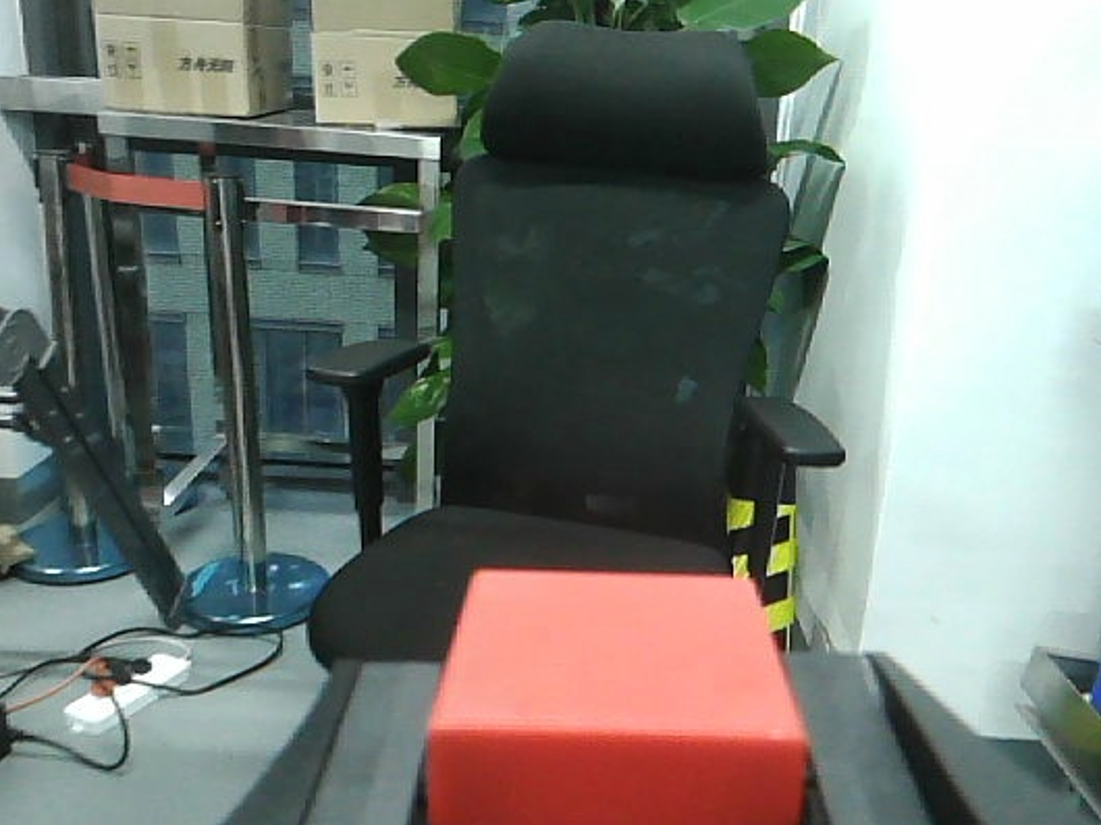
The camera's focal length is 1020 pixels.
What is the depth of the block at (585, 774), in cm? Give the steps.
Actual size: about 3.0 cm
Edges: (424, 774), (807, 774)
Size in the image = 807 - 424 = 383 px
Depth = focal length * actual size / size in the image = 1020 * 3.0 / 383 = 8.0 cm
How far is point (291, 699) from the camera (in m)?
1.815
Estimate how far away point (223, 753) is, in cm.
166.1
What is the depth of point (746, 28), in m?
1.739
